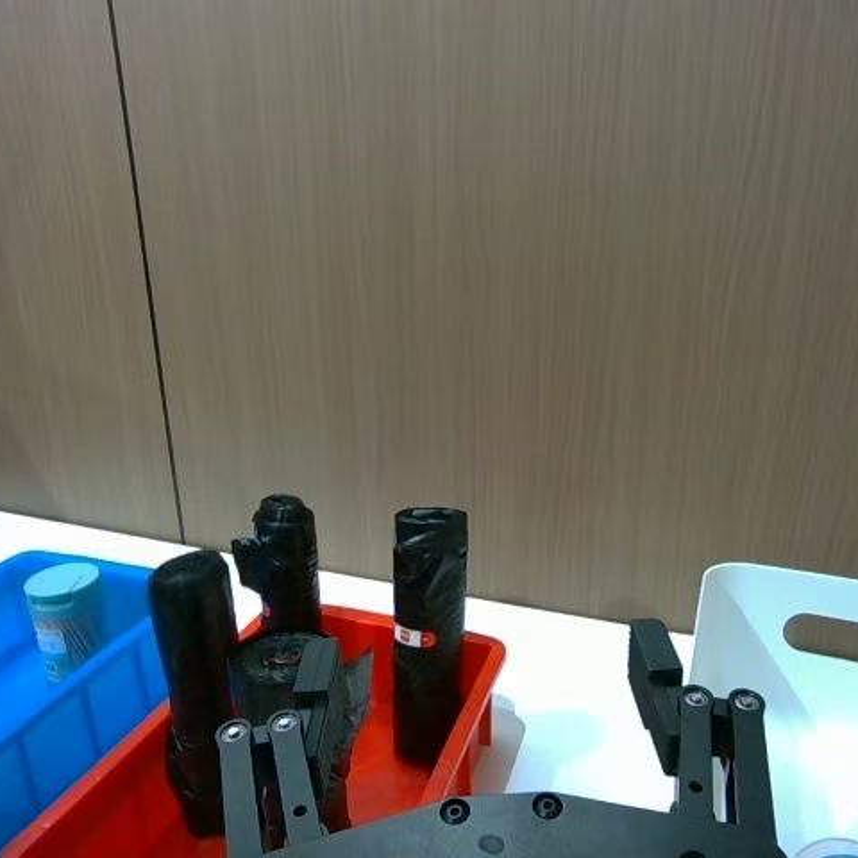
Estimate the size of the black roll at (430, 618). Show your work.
Real size ≈ 16.3 cm
Opposite edges: (430, 508), (430, 764)
Apparent size = 764 - 508 = 256 px
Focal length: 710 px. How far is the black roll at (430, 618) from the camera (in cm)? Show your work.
Distance = focal length × real size / apparent size = 710 × 16.3 / 256 = 45.2 cm
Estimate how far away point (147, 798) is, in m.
0.383
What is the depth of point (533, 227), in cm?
54.0
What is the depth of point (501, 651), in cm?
45.8
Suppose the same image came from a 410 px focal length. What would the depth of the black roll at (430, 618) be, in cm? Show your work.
Distance = focal length × real size / apparent size = 410 × 16.3 / 256 = 26.1 cm
